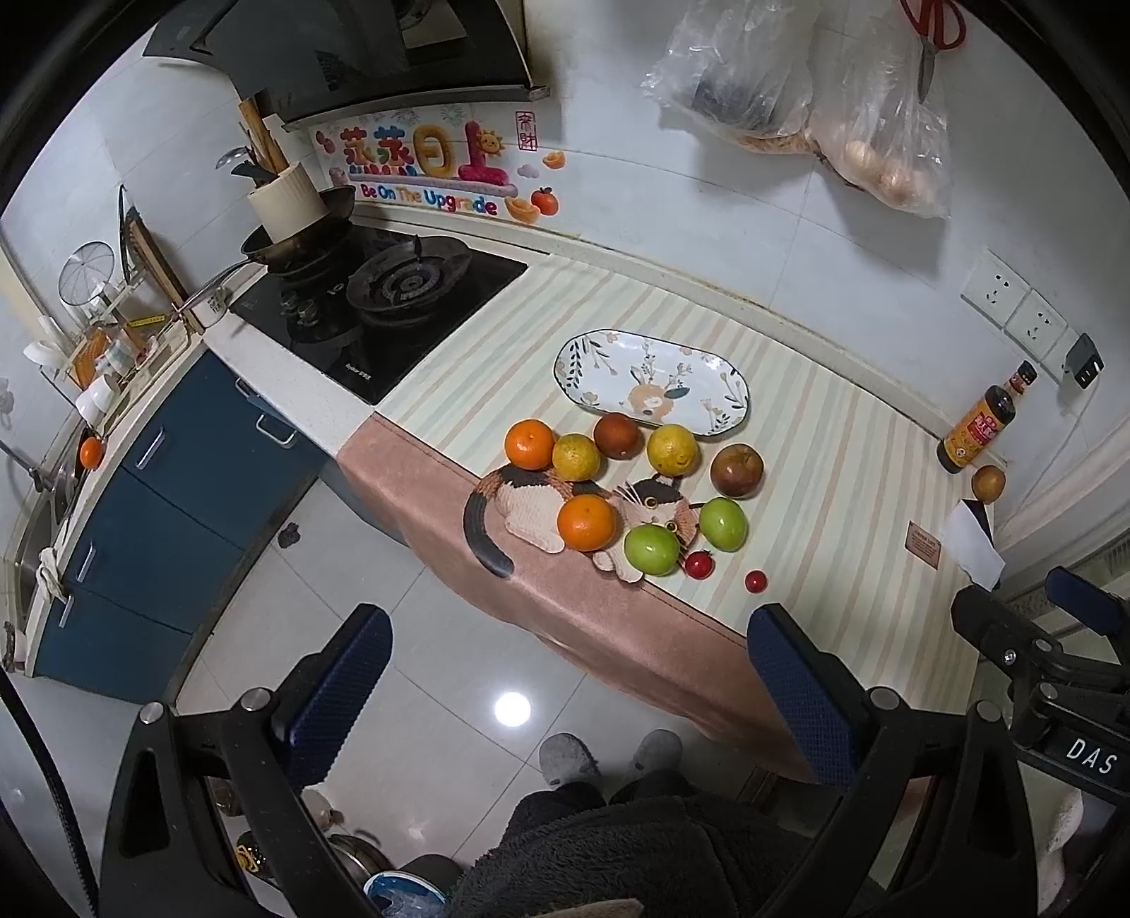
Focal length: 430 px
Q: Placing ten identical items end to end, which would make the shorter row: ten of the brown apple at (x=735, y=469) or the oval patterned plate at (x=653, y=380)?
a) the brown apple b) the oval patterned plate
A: a) the brown apple
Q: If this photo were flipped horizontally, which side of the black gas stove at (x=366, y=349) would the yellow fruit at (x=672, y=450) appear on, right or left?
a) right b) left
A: b) left
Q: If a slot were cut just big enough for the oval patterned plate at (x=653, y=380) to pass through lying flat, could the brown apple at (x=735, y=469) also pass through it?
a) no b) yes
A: b) yes
